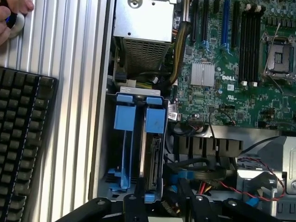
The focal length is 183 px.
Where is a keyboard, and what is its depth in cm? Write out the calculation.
Location: (18, 139)
Edge pixels: (28, 72), (28, 196)
Size in the image = 196 - 72 = 124 px
True size ≈ 21.3 cm
Depth = focal length · true size / size in the image = 183 · 21.3 / 124 = 31.4 cm
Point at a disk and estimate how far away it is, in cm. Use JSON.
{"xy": [152, 163], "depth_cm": 20.2}
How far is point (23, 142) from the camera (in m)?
0.31
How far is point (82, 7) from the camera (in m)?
0.35
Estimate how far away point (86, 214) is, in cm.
8.1
